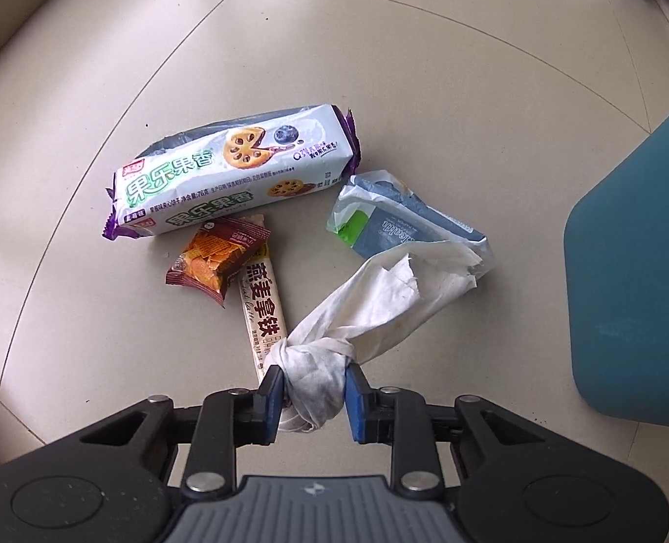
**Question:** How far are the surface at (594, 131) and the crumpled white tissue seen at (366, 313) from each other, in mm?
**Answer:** 359 millimetres

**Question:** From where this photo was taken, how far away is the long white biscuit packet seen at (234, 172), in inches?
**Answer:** 8.5 inches

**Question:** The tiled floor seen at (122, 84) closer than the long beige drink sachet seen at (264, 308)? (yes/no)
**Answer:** No

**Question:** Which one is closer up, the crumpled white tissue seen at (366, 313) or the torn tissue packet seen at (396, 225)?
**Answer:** The crumpled white tissue

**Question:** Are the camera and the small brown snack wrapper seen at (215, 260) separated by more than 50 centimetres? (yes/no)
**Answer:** No

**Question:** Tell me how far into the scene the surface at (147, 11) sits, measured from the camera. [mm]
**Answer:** 327 millimetres

